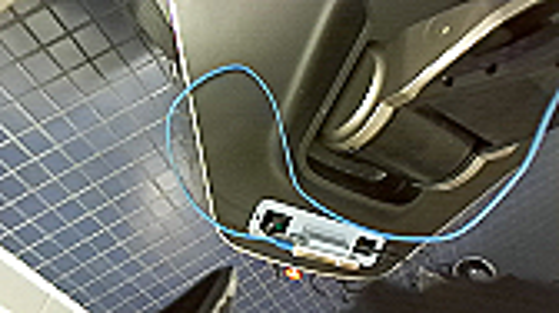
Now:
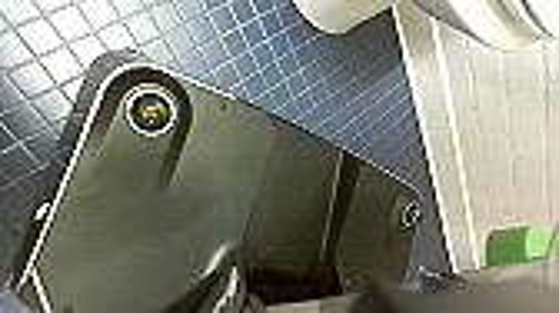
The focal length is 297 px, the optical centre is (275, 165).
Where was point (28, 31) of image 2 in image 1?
out of view
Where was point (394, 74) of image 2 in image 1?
out of view
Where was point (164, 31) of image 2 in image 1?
out of view
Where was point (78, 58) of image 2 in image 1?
out of view
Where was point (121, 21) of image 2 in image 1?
out of view
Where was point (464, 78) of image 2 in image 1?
out of view
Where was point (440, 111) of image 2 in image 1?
out of view
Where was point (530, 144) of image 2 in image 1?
out of view
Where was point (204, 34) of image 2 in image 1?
out of view
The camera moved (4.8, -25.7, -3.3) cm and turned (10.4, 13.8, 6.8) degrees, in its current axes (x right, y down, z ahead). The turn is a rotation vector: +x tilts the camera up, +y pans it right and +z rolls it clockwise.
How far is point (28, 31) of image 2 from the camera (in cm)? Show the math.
Same point in image 1: out of view, so can't triangulate
Depth ≈ 49.1 cm
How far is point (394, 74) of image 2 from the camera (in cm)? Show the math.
Same point in image 1: out of view, so can't triangulate
Depth ≈ 93.1 cm
